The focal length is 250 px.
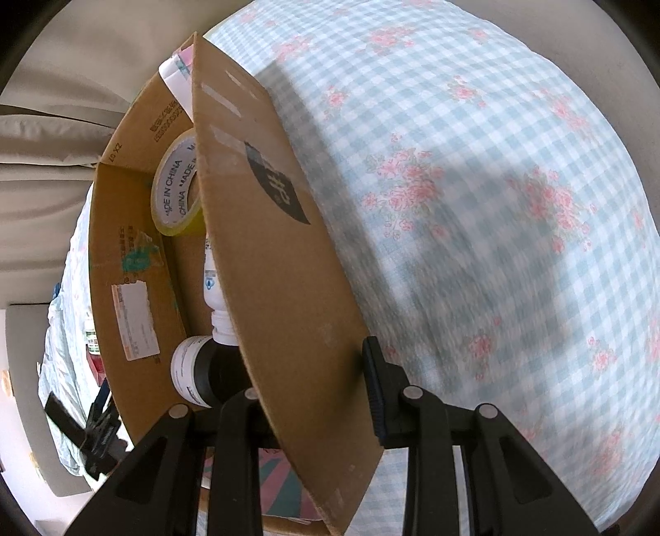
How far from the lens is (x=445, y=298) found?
0.185 m

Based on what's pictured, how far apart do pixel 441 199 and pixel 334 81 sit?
0.579 feet

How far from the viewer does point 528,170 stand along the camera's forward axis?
158 millimetres

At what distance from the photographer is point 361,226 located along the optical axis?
0.695ft

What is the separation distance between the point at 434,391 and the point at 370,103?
0.883 ft

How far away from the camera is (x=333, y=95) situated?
224mm

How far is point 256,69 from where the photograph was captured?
26.6cm

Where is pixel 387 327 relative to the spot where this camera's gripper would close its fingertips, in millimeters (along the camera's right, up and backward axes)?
(44, -7, -73)

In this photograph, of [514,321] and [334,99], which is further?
[334,99]

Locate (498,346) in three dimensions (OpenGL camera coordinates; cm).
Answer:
(13.3, -5.8, -16.8)

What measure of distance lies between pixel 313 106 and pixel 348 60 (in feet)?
0.250

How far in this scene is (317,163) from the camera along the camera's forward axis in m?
0.228

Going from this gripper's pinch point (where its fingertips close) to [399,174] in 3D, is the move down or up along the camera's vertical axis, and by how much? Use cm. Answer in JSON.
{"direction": "up", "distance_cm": 12.0}

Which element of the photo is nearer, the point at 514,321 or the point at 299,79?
the point at 514,321

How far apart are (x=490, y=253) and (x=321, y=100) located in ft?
0.729

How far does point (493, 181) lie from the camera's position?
0.171 m

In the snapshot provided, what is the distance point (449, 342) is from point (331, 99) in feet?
0.847

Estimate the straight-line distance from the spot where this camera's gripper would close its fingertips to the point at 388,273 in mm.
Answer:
93

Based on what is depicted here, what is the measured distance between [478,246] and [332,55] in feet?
0.885

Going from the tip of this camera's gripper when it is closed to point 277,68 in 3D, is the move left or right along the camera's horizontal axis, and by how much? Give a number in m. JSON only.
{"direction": "left", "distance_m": 0.072}

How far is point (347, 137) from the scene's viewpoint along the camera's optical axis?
0.217 m

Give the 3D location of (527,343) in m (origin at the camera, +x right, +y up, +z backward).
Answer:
(0.159, -0.057, -0.158)

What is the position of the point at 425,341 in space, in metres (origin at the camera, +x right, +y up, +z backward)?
(0.075, -0.054, -0.190)

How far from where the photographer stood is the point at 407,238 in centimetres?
19.7
